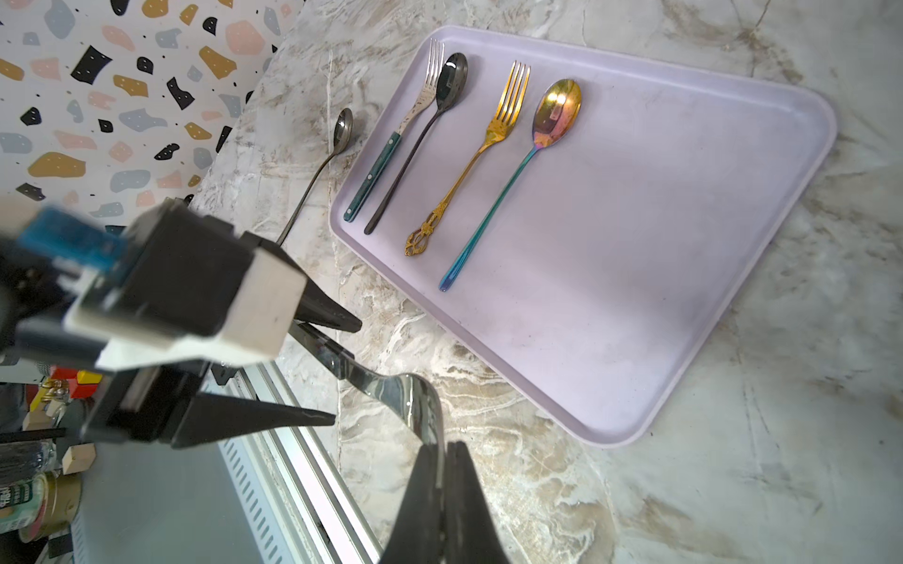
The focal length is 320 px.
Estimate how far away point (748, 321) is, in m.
0.208
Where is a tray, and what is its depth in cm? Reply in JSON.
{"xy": [635, 245], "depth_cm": 24.5}
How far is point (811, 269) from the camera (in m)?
0.200
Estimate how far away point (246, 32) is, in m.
0.569
